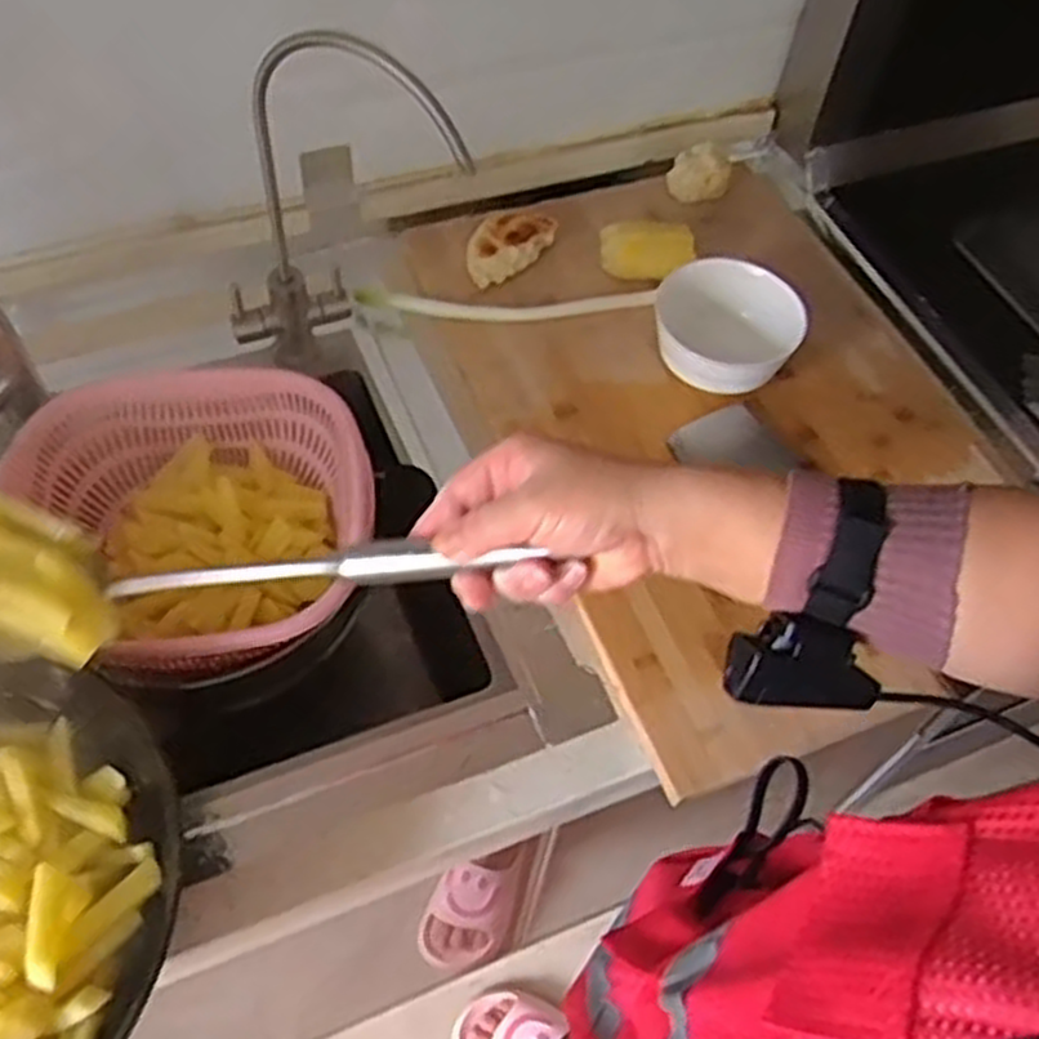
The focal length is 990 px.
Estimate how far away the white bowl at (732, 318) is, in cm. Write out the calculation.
Edges: (655, 324), (809, 324)
Physical span: about 13.3 cm
Span in pixels = 809 - 655 = 154 px
Distance = focal length * physical span / span in pixels = 990 * 13.3 / 154 = 85.5 cm
